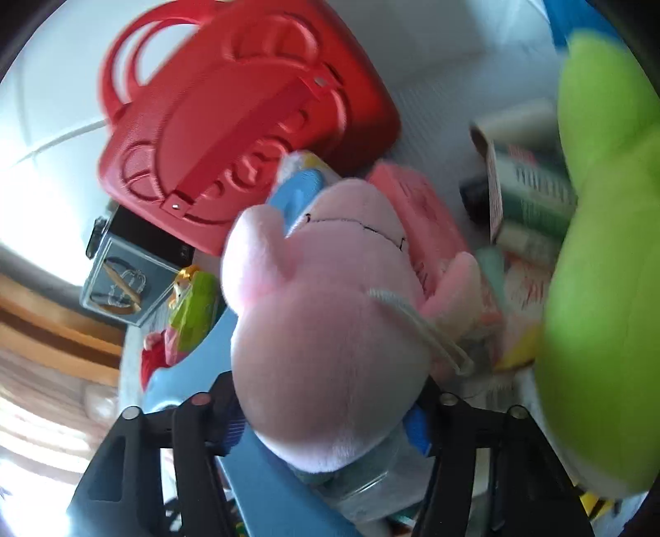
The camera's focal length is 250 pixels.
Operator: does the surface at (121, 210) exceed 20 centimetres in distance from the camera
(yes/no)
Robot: Yes
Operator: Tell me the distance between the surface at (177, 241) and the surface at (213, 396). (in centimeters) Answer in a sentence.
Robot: A straight line from the surface at (177, 241) to the surface at (213, 396) would be 41.8 centimetres long.
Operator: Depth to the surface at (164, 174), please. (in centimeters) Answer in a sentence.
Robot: The photo places the surface at (164, 174) at a depth of 19.0 centimetres.
